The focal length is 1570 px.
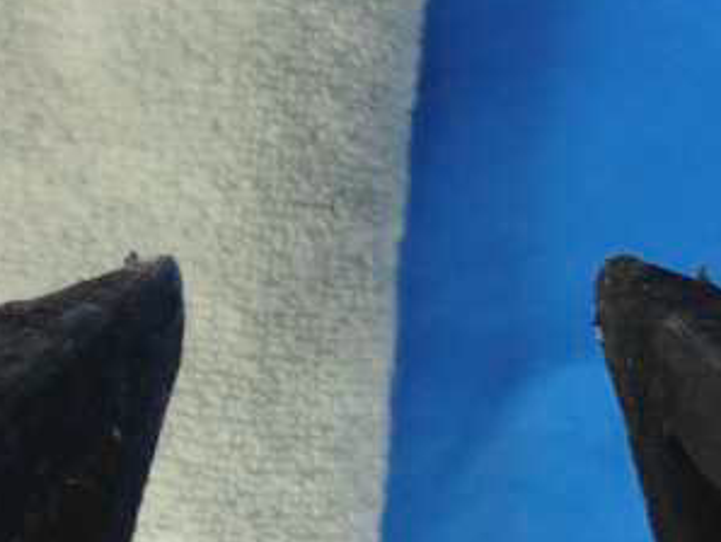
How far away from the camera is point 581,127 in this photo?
299mm

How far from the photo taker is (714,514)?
0.423 feet

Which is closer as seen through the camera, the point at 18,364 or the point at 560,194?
the point at 18,364

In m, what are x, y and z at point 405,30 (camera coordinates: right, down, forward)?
(0.008, -0.043, 0.278)

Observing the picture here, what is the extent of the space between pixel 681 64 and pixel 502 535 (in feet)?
0.314

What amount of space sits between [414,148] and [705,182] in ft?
0.182

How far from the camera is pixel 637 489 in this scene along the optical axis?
294mm

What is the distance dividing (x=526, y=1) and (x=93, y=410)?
0.628 ft

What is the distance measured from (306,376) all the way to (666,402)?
138 millimetres

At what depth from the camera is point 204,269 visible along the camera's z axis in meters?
0.267

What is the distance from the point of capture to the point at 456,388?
300mm

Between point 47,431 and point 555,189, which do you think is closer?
point 47,431

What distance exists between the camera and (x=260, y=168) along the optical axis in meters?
0.268

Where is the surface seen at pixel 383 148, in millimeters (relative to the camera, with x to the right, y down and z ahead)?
(4, -22, 276)

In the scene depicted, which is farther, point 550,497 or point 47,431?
point 550,497

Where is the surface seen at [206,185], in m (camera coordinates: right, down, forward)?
(-0.026, -0.015, 0.268)

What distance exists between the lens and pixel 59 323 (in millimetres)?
128

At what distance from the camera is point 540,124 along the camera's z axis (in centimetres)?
30.0

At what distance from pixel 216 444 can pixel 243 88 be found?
60 mm

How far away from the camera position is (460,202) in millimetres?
302
